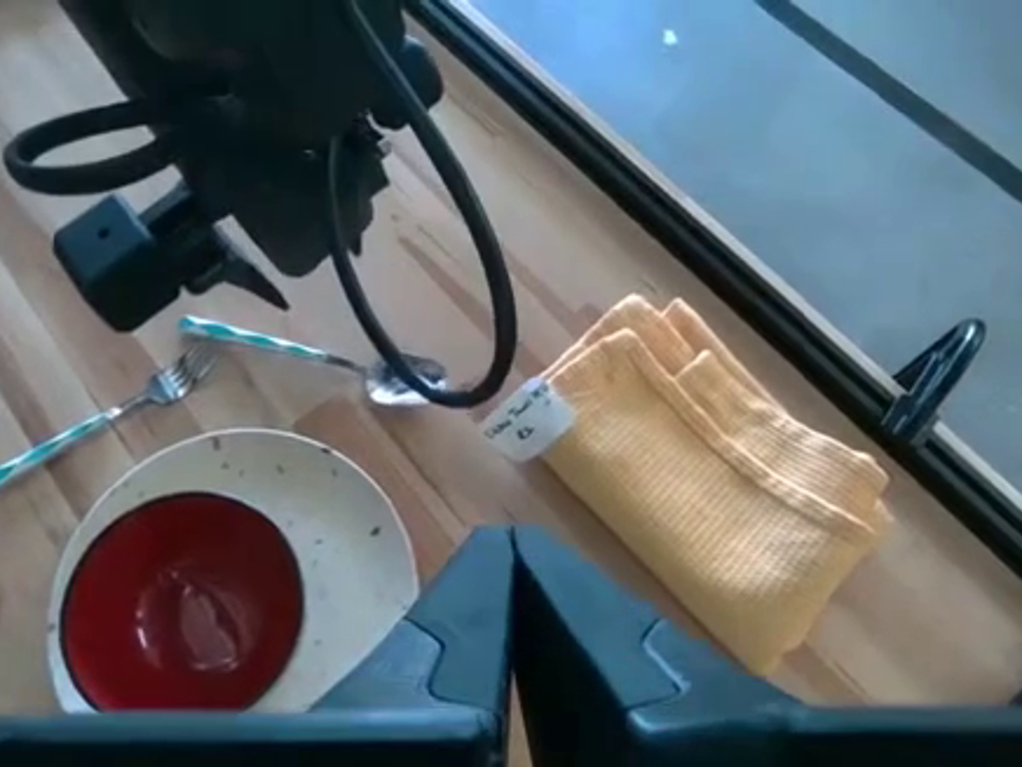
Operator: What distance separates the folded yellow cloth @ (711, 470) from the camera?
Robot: 43.3 cm.
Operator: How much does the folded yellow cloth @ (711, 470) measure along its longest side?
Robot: 19.2 cm.
